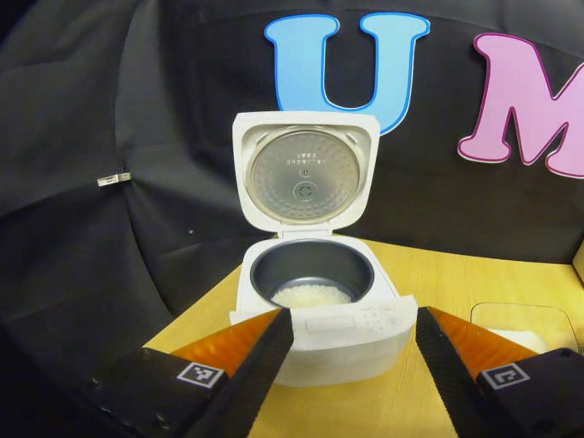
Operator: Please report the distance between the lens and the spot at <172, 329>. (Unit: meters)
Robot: Looks like 0.455 meters.
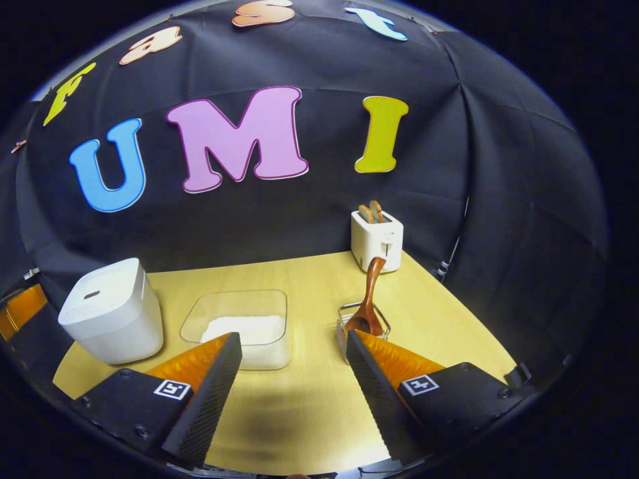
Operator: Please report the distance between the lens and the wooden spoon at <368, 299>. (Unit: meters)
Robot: Looks like 0.364 meters.
